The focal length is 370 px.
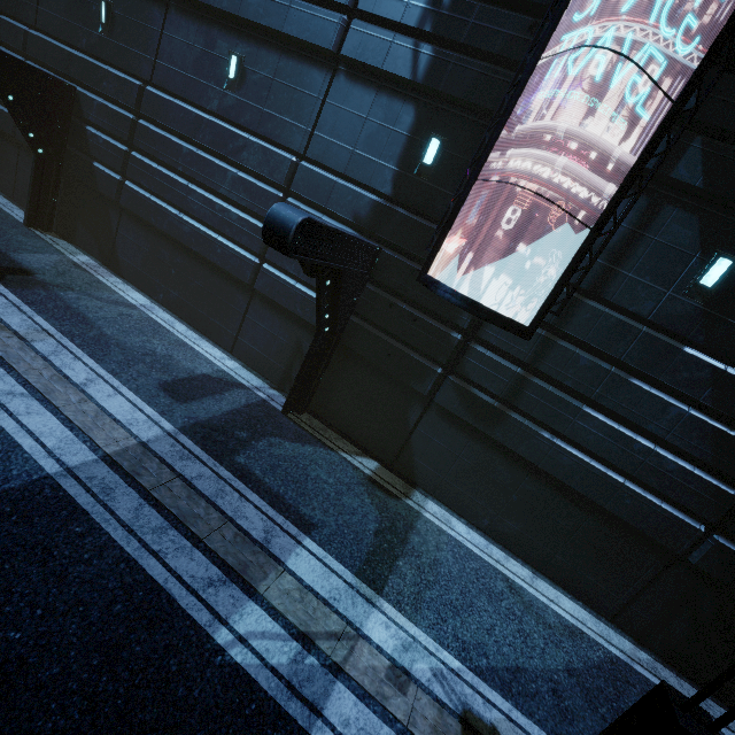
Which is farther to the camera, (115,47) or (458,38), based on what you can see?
(115,47)

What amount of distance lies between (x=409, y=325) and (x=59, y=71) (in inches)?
581

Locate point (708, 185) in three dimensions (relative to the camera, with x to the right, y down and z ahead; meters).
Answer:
(6.00, -3.21, 6.47)

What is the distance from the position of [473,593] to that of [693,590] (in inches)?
184

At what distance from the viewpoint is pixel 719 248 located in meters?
6.70

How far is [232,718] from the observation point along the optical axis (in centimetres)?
404

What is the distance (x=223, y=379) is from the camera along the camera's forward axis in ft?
32.9

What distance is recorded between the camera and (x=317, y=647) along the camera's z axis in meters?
5.10

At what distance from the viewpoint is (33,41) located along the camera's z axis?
1248cm

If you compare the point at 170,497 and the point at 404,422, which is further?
the point at 404,422

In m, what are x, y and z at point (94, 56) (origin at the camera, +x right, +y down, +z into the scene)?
(-8.97, -10.22, 12.09)

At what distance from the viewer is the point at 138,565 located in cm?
497

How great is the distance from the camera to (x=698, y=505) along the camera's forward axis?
7215 millimetres

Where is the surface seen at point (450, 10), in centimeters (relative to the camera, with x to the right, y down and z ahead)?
(172, -737, 760)

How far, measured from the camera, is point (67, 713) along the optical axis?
354 centimetres

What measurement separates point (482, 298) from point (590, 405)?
3268 mm

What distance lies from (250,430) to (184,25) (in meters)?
11.5

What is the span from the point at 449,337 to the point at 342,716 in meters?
6.82

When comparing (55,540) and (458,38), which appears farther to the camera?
(458,38)

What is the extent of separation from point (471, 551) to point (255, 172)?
36.2ft

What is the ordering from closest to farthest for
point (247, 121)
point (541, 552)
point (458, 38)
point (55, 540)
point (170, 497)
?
point (55, 540) < point (170, 497) < point (458, 38) < point (541, 552) < point (247, 121)

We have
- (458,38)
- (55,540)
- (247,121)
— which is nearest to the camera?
(55,540)

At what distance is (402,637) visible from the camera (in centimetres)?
578
